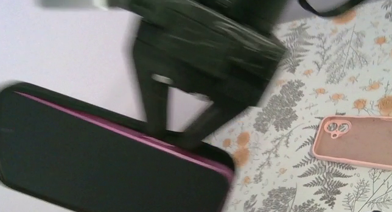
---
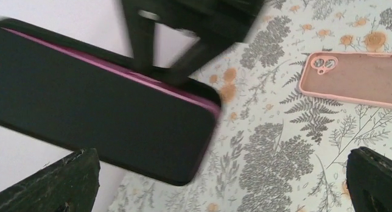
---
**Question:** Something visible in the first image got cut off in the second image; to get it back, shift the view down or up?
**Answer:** up

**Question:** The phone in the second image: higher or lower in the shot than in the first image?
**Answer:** higher

